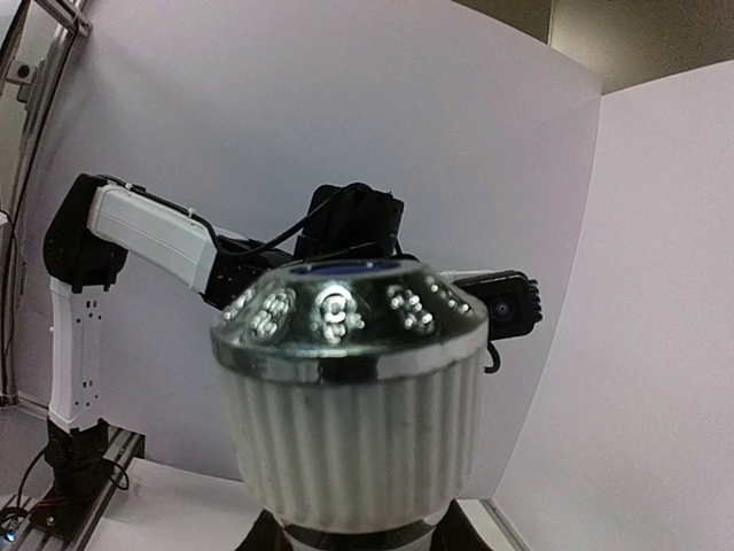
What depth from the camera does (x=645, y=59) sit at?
2.405 ft

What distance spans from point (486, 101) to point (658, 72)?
54.8 cm

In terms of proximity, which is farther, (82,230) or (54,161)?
(54,161)

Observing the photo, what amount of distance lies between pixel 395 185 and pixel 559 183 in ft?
1.120

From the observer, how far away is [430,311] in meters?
0.055

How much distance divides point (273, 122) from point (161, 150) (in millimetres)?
192

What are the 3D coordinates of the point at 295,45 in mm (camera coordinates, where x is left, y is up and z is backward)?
(106, 387, -582)

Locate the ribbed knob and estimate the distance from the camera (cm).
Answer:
(344, 390), 5.0 cm

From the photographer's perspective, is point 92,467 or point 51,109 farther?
point 51,109

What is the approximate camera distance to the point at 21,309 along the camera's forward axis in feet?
1.816

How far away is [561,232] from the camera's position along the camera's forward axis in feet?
2.343

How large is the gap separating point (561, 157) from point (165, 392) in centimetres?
86.6

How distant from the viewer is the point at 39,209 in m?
0.539

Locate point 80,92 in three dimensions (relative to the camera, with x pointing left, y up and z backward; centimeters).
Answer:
(48.9, 32.3, -52.6)

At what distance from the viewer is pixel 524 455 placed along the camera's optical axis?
731mm

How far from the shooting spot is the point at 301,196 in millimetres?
619

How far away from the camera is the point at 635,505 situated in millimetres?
429

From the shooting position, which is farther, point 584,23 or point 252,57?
point 584,23
